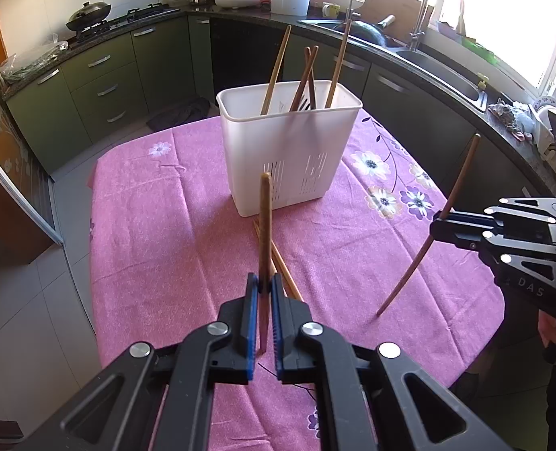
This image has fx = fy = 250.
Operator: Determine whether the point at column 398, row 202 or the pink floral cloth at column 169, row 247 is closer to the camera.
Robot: Should be the pink floral cloth at column 169, row 247.
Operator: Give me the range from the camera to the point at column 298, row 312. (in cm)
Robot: Its depth is about 9.3 cm.
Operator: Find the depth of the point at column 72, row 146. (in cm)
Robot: 115.5 cm from the camera.
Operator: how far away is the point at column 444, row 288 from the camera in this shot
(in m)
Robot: The camera is 0.292 m from the point at column 444, row 288.
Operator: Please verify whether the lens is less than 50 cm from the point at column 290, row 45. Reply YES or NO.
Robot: NO
